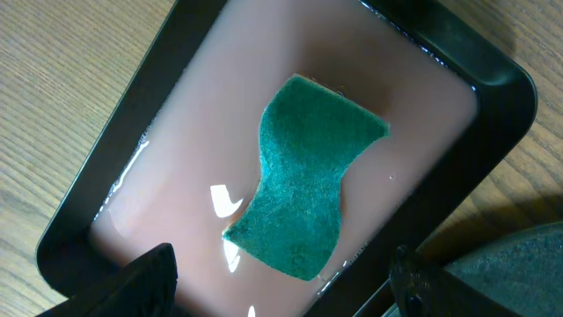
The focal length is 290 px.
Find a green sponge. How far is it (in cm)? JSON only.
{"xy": [307, 190], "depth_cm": 17.5}
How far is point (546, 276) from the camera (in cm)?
19.9
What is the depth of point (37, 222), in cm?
22.3
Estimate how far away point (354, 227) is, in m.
0.203
